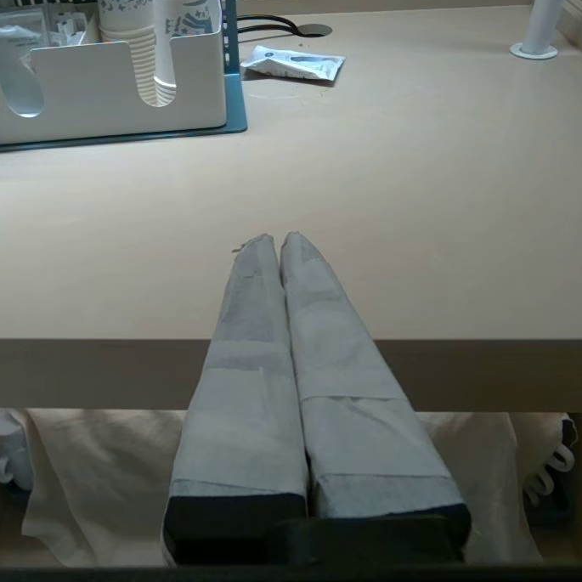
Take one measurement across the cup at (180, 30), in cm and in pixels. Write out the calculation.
Actual size ~ 5.9 cm
Edges: (155, 32), (214, 29)
Apparent size = sqrt((214 - 155)**2 + (32 - 29)**2) = 59 px
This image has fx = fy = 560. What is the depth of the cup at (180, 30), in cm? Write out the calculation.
Distance from the camera = focal length * actual size / apparent size = 560 * 5.9 / 59 = 56.0 cm
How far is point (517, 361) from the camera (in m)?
0.395
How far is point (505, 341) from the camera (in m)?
0.382
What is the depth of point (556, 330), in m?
0.383
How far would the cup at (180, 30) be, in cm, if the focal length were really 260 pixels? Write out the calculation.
Distance from the camera = focal length * actual size / apparent size = 260 * 5.9 / 59 = 26.0 cm
